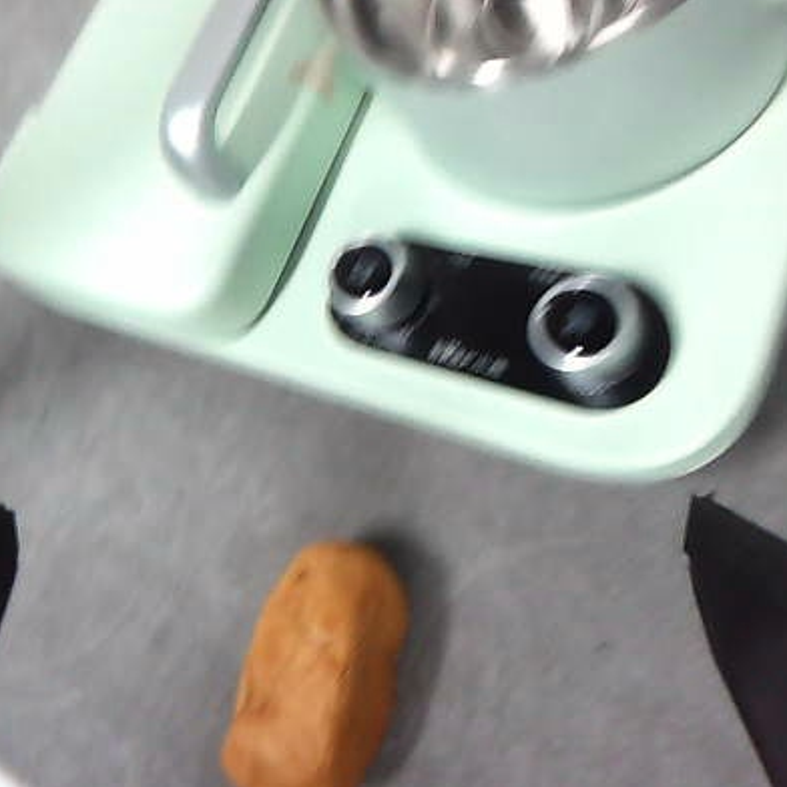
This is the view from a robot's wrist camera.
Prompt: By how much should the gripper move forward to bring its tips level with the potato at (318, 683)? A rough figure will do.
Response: 14 centimeters.

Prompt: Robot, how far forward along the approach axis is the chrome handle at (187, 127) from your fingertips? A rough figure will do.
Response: 24 centimeters.

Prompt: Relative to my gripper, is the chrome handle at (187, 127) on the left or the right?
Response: Left.

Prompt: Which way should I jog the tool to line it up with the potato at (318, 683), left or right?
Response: Left.

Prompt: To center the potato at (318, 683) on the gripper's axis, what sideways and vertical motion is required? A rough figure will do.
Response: Left: 1 centimeter / down: 16 centimeters.

